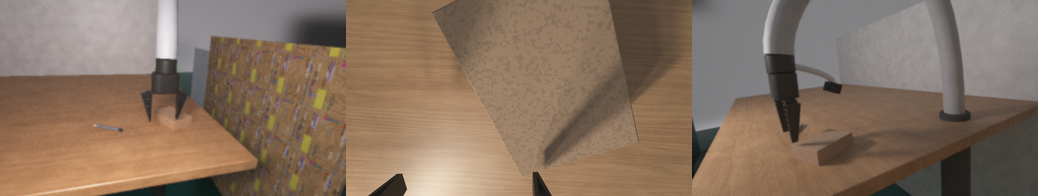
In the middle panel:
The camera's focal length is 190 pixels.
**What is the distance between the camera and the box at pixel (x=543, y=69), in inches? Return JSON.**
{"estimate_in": 4.0}

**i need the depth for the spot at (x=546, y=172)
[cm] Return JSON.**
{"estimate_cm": 17.4}

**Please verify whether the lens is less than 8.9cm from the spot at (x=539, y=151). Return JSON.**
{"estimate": false}

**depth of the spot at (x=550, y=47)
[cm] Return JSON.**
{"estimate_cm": 9.7}

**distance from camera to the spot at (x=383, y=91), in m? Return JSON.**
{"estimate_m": 0.144}

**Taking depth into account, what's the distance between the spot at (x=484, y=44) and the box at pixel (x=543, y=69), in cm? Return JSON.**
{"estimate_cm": 3.3}

